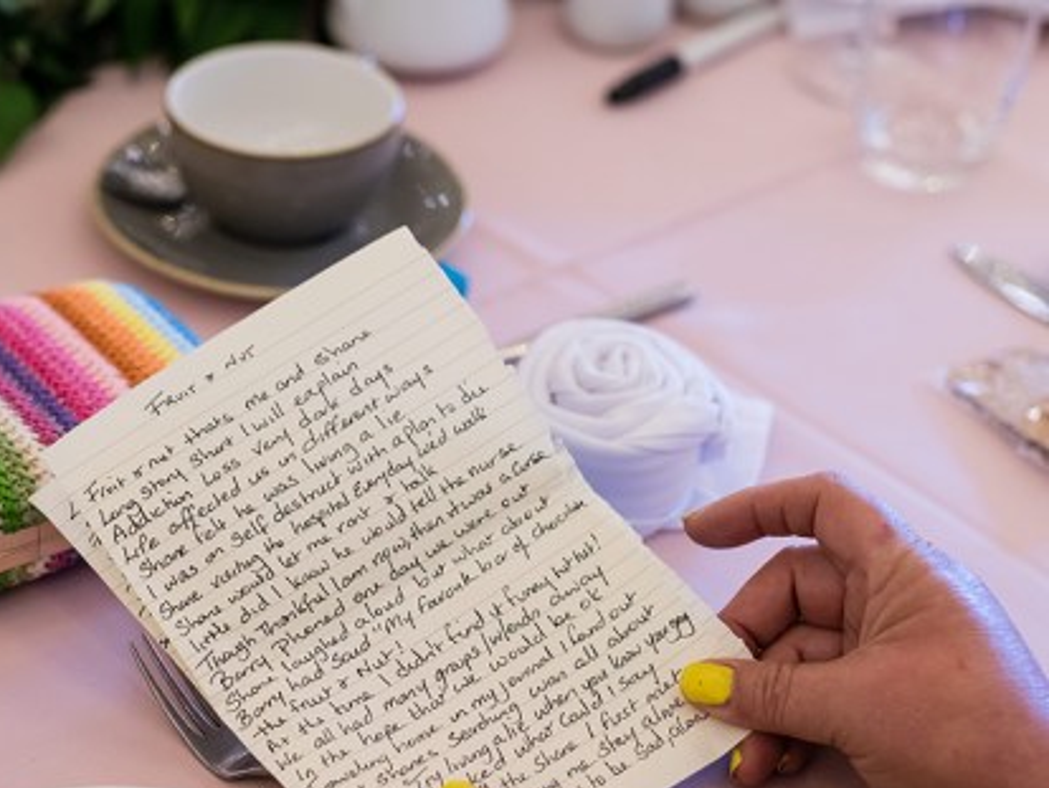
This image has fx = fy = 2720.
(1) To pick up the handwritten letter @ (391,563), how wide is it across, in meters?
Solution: 0.136m.
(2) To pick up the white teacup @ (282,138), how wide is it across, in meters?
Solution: 0.090m.
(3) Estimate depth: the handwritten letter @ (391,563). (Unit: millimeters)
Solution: 832mm.
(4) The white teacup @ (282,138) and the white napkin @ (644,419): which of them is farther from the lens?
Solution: The white teacup.
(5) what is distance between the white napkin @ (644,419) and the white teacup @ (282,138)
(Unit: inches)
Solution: 9.7in.
